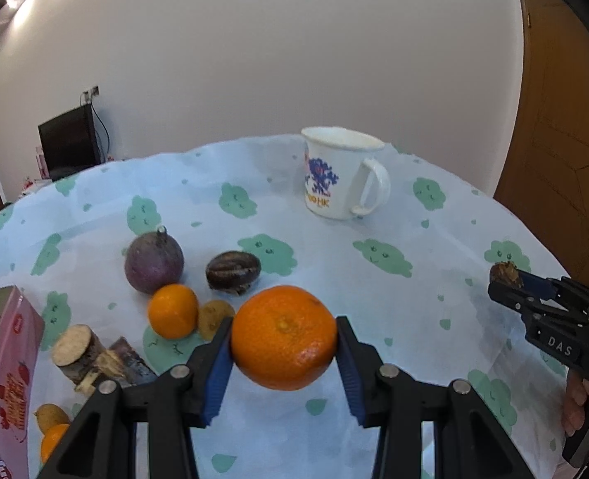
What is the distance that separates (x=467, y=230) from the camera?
264 millimetres

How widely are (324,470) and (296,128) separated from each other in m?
1.239

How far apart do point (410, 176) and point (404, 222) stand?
9.6 cm

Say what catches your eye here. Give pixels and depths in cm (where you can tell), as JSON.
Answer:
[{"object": "dark wrinkled fruit", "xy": [232, 271], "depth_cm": 17.7}, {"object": "purple round fruit", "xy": [154, 262], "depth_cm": 16.2}, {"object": "tablecloth", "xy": [375, 306], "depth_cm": 19.0}, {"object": "small brownish fruit", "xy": [214, 318]}, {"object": "small orange", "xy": [173, 310], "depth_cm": 14.1}, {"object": "pink box", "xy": [6, 389]}]

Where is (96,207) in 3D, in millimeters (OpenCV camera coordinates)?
(-253, -47, 250)

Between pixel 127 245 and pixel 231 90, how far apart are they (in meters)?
1.118

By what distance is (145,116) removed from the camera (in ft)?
3.792

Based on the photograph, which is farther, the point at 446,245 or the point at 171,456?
the point at 446,245

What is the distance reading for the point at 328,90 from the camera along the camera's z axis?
39.92 inches

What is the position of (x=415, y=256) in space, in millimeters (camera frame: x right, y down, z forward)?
(130, 17, 249)

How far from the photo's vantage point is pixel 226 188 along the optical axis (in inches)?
12.52

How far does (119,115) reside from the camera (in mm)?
1152

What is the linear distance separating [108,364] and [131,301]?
0.086 m

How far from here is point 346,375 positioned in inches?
3.33

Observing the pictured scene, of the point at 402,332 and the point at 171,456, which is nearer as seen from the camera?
the point at 171,456

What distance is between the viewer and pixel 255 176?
0.336 m

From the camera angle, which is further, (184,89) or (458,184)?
(184,89)

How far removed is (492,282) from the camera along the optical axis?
16.7 cm
